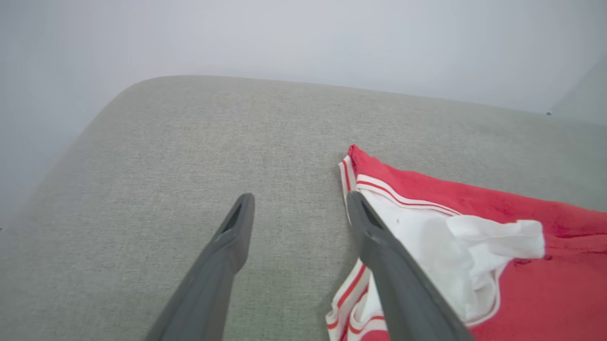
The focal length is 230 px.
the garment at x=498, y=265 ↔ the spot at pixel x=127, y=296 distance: 11 inches
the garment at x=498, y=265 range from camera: 7 inches
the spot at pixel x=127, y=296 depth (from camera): 7 inches
